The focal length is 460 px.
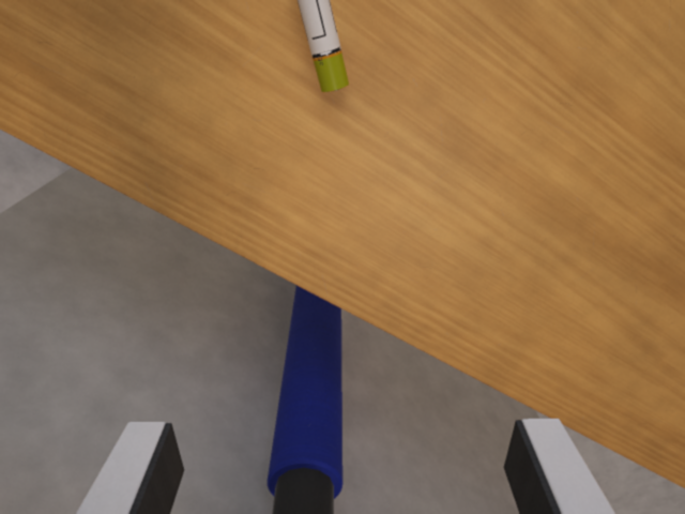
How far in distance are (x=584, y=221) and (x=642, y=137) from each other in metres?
0.077

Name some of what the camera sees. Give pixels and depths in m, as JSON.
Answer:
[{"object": "battery", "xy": [323, 44], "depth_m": 0.312}]

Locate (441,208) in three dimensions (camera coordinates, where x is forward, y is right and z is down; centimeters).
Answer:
(39.5, 8.4, -4.1)

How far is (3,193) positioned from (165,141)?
3.012 feet

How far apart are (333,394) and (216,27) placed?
0.470 metres

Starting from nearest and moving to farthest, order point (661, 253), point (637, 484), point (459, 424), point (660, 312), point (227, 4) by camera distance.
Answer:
point (227, 4), point (661, 253), point (660, 312), point (459, 424), point (637, 484)

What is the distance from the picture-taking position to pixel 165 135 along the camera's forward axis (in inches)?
14.28

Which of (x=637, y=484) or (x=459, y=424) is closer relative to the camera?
(x=459, y=424)

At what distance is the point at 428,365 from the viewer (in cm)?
111.9

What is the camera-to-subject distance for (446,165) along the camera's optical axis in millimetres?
376

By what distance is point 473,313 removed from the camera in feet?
1.473

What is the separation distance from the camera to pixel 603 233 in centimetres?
40.7

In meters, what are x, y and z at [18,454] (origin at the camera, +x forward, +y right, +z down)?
(0.488, -0.341, 0.208)

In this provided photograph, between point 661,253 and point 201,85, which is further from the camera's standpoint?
point 661,253

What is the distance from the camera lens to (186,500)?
1.806 ft

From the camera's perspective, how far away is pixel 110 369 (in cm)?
62.6

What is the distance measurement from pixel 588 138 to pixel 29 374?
64.7cm

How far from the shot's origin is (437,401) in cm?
102.2
